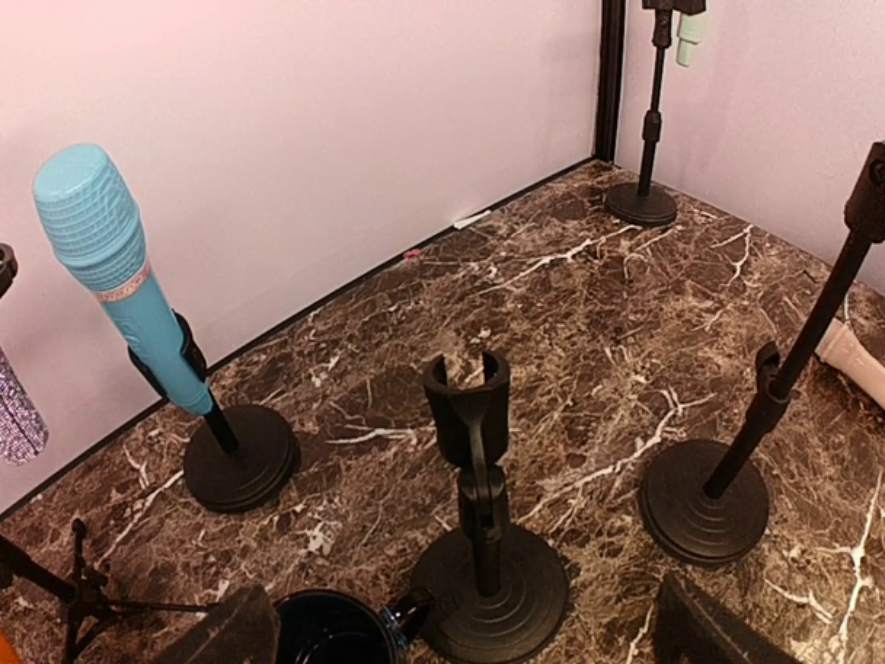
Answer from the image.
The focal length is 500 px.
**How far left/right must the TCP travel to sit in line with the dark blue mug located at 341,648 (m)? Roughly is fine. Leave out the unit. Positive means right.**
-0.08

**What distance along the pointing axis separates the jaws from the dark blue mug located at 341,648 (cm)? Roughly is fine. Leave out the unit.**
12

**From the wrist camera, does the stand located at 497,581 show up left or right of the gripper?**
right

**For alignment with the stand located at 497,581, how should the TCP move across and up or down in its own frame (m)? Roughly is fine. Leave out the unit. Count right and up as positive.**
0.02, -0.17

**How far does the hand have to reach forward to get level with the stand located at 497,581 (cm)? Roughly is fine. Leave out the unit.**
15

